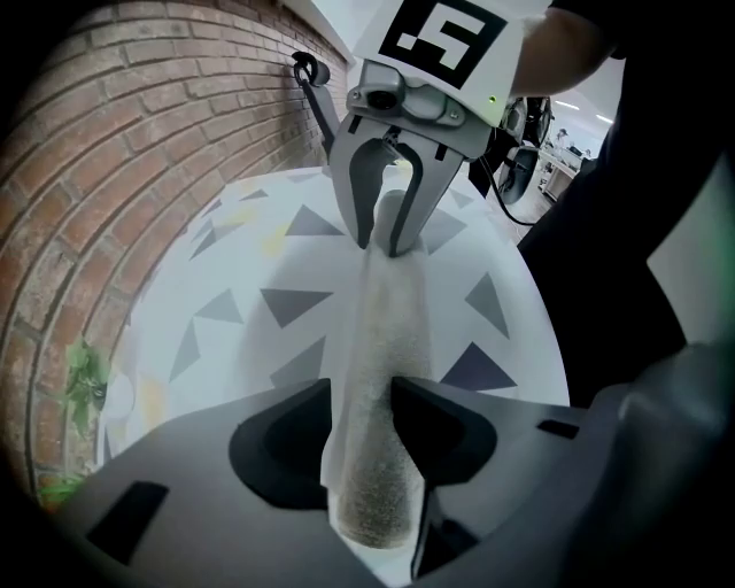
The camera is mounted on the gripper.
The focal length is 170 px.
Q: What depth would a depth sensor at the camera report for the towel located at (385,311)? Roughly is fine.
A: About 13 centimetres.
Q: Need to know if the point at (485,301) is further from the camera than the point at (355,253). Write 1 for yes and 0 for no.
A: 0
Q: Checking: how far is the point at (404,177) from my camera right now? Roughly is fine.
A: About 30 centimetres.
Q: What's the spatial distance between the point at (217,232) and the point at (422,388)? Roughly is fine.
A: About 36 centimetres.
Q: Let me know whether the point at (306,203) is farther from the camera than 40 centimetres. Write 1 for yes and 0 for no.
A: 0
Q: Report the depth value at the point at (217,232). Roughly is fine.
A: About 24 centimetres.
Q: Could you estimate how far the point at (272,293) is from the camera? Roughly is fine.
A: About 17 centimetres.
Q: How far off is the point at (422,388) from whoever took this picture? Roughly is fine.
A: About 8 centimetres.
